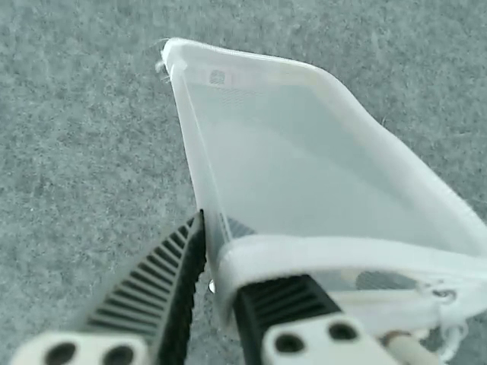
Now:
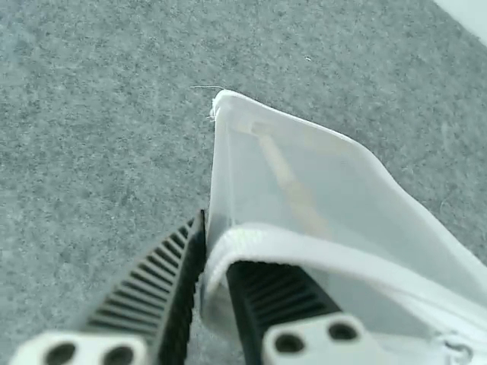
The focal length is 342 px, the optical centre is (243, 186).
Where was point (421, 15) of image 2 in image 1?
out of view
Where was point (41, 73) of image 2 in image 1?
out of view
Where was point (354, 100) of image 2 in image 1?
[270, 27]
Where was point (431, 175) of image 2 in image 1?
[368, 92]
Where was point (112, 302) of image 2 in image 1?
on the gripper
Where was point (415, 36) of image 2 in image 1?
out of view
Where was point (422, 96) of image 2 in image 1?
[346, 6]
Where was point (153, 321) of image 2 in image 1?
on the gripper
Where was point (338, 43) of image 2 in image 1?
out of view
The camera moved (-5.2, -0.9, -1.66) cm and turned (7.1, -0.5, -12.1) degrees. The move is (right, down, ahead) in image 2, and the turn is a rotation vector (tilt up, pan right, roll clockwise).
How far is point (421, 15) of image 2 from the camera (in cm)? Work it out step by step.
Match in image 1: out of view, so can't triangulate
Depth ≈ 34.2 cm
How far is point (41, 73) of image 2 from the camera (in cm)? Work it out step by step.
Match in image 1: out of view, so can't triangulate
Depth ≈ 25.7 cm
